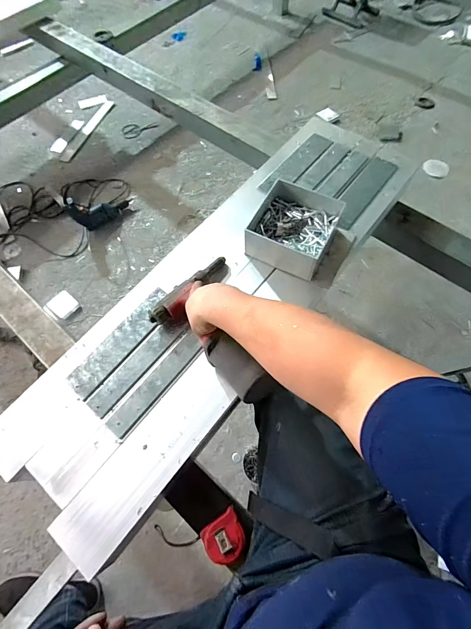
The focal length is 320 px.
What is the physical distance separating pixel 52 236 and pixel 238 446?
1196mm

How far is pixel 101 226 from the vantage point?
4.664 ft

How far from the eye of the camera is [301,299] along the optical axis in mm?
655

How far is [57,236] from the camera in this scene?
141.9cm

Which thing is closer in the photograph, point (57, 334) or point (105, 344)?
point (105, 344)

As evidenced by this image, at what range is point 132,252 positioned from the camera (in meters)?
1.370

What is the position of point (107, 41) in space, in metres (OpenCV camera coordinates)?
(-0.563, -1.202, 1.406)

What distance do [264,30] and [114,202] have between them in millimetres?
1786

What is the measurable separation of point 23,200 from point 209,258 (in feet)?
4.401

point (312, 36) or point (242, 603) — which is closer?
point (242, 603)

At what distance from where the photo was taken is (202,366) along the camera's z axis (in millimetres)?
578

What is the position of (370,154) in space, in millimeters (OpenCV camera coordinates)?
(334, -395, 791)

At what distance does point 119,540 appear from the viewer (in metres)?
0.475

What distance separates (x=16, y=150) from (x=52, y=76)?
1.784 ft

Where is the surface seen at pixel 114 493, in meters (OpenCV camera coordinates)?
(-0.190, 0.280, 0.501)

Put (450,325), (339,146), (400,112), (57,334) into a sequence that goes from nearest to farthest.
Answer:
(57,334), (339,146), (450,325), (400,112)

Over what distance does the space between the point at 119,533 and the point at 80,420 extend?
7.35 inches

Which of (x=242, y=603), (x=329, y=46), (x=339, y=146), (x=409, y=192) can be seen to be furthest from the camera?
(x=329, y=46)

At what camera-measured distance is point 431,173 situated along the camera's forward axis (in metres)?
1.532

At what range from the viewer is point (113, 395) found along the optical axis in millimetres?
566

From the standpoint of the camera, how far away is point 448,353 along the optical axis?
117.8 centimetres

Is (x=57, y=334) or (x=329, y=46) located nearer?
(x=57, y=334)

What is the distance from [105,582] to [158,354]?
0.759m
